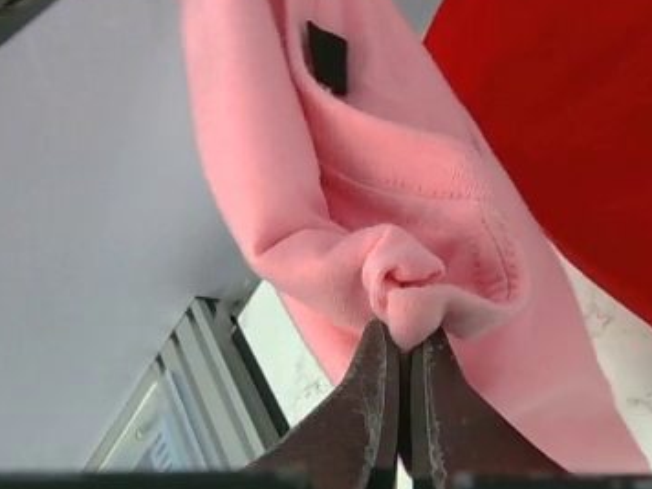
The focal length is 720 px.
camera proximity the point at (6,363) vs the point at (495,385) - The point at (495,385)
the point at (400,306) camera range - 13.0 cm
the point at (495,385) to the point at (6,458) straight line - 65.3 cm
point-to-point distance the point at (400,306)–the point at (449,453) - 5.1 cm
less depth (the point at (449,453) vs the point at (308,116)) - The point at (449,453)
